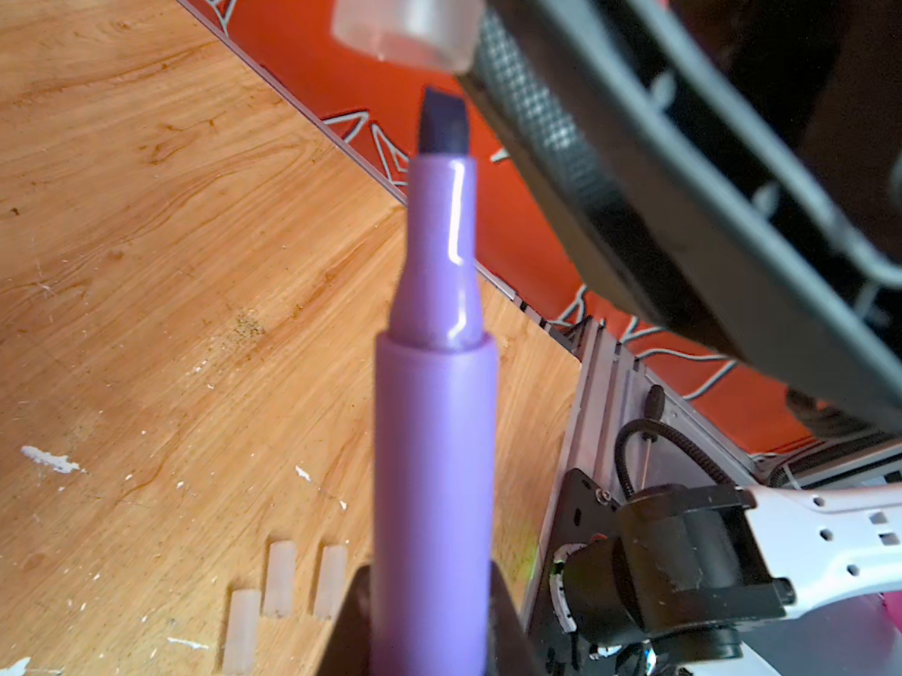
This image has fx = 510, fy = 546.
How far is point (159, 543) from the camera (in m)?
0.277
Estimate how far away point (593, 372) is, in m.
0.564
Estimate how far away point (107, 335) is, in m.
0.321
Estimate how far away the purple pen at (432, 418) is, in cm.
5.9
